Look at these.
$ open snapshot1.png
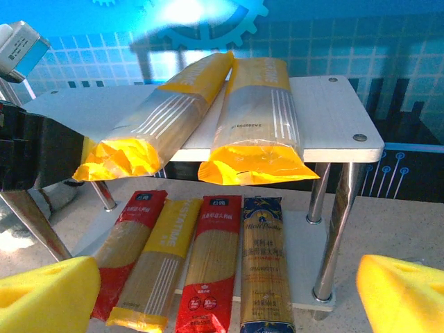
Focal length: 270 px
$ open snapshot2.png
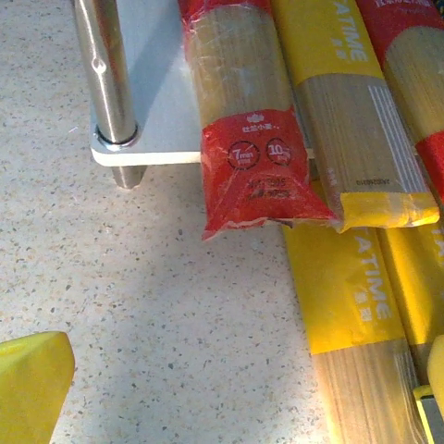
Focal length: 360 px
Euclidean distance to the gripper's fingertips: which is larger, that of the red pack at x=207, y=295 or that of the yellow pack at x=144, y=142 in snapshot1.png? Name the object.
The red pack.
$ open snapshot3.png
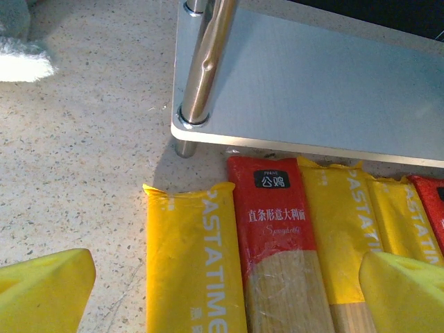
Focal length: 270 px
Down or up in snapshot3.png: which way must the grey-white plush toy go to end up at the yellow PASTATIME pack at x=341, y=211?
Down.
